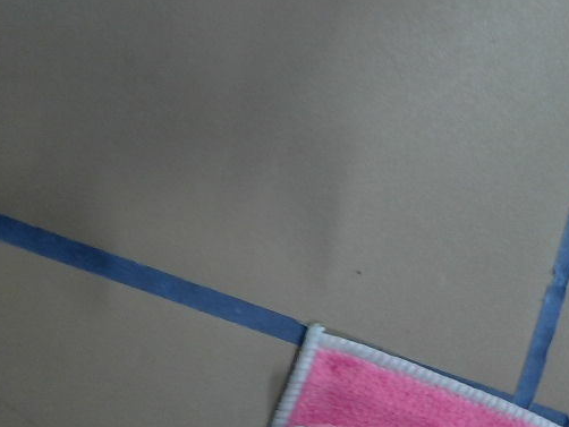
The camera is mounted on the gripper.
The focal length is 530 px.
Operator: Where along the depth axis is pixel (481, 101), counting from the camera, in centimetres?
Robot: 24.3
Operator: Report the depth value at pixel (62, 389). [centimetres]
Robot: 21.6
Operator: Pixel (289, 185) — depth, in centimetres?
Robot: 23.0
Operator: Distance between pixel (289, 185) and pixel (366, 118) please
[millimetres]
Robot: 46
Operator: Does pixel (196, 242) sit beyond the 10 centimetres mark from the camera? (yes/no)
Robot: Yes.
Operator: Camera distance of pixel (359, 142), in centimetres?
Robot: 23.5
